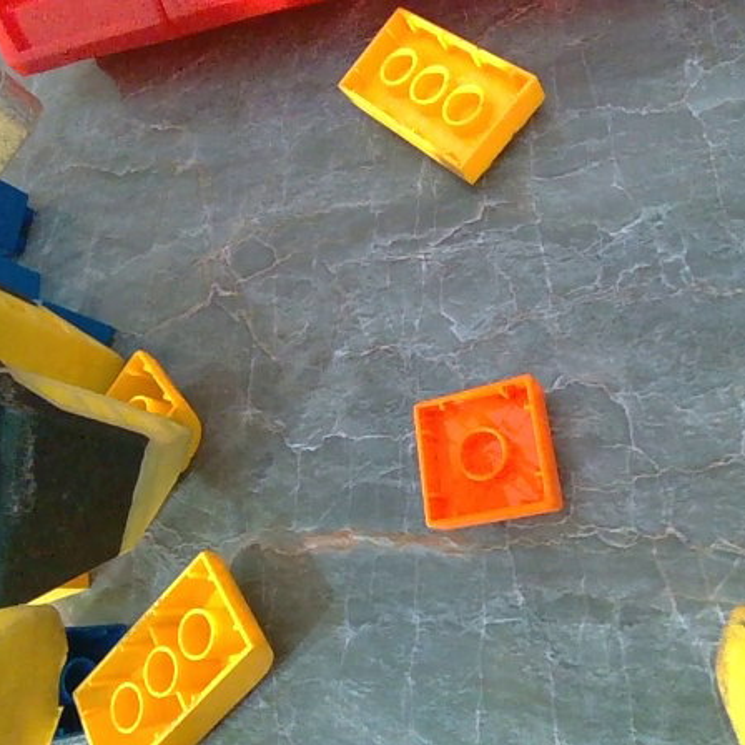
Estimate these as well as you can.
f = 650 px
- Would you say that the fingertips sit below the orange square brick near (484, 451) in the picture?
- Yes.
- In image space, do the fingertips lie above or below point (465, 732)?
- Above.
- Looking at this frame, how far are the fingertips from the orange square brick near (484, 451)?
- 73 mm.
